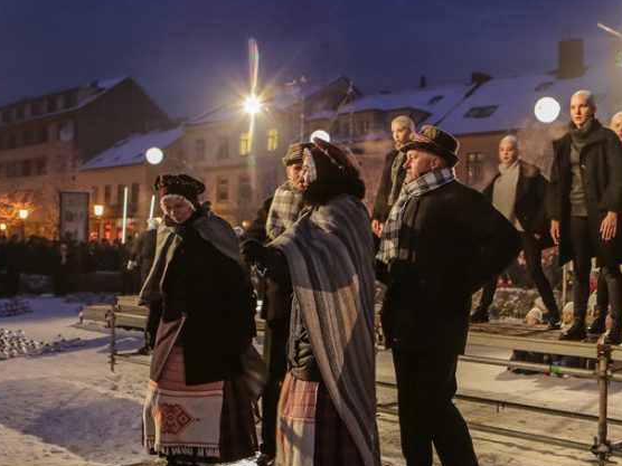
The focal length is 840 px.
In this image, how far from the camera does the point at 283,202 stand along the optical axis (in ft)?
20.9

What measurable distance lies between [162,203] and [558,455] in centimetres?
454

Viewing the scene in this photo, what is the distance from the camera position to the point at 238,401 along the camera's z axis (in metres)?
5.59

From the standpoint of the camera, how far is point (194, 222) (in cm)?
572

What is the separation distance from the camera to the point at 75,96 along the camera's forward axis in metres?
67.6

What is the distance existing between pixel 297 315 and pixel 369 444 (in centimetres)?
78

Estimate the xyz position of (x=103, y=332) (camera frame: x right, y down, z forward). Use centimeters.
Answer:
(-441, 212, 1781)

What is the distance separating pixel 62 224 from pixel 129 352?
41.3 ft

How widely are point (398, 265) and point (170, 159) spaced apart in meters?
53.5

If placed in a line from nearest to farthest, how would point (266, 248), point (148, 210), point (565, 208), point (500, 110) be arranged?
1. point (266, 248)
2. point (565, 208)
3. point (500, 110)
4. point (148, 210)

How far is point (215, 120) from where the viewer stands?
5483cm

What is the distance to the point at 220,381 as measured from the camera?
18.2ft

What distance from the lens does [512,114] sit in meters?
41.6

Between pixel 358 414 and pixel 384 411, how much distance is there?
4.46m

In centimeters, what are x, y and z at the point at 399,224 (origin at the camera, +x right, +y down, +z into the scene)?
(52, -5, 488)

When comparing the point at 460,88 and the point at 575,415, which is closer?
the point at 575,415

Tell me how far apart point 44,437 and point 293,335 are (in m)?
4.93

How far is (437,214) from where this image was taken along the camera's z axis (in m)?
4.71

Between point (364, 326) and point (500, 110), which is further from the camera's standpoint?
point (500, 110)

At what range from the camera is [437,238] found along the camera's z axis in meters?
4.68

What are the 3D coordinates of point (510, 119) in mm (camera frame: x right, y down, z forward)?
(9804, -5590, 41336)

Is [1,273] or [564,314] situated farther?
[1,273]

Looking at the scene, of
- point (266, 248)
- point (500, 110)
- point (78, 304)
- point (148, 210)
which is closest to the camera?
point (266, 248)
